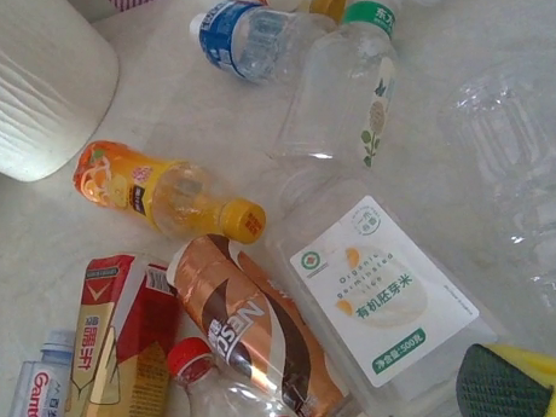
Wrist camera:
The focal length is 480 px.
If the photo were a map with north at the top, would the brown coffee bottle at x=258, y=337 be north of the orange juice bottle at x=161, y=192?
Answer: No.
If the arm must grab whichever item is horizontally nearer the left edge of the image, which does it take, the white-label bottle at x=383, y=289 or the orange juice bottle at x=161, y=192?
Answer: The orange juice bottle.
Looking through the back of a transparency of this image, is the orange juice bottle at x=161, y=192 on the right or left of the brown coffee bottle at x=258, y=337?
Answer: Right.
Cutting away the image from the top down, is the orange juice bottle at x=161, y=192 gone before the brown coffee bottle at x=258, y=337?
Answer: Yes.
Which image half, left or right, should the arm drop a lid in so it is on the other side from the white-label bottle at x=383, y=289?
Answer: Left.
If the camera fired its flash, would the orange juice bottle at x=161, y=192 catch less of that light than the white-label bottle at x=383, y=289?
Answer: Yes.
